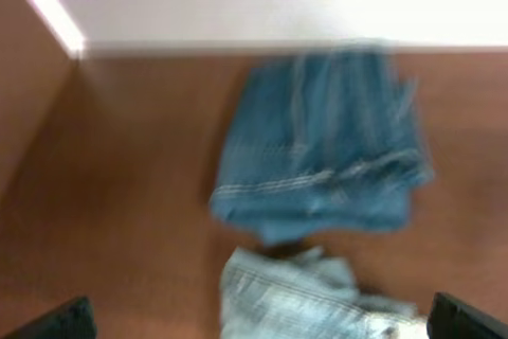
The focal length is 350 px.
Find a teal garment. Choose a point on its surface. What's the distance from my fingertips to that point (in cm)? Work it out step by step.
Where the fingertips would meet: at (260, 312), depth: about 9.5 cm
Teal garment: at (323, 165), depth: about 37.0 cm
Ahead = object depth - fingertip depth = 37.0 - 9.5 = 27.5 cm
Right of the fingertips: about 6.4 cm
Down from the fingertips: about -6.1 cm
Total distance = sqrt(ahead^2 + right^2 + down^2) = sqrt(27.5^2 + 6.4^2 + (-6.1)^2) = 28.9 cm
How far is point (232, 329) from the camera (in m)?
0.308
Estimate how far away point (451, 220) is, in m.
0.378
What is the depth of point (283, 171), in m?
0.381
